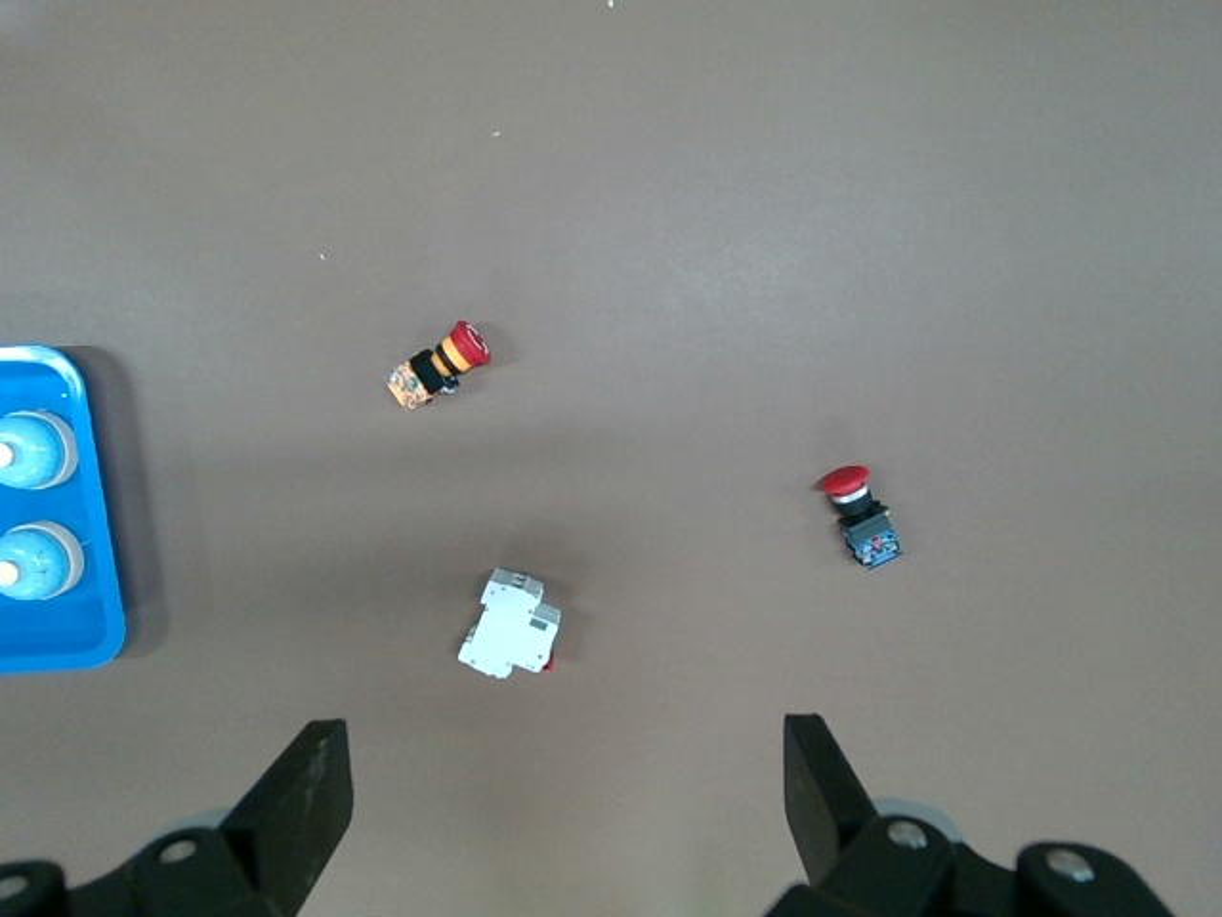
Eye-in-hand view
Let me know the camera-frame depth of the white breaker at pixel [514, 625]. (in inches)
23 inches

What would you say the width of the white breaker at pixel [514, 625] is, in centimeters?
6 centimeters

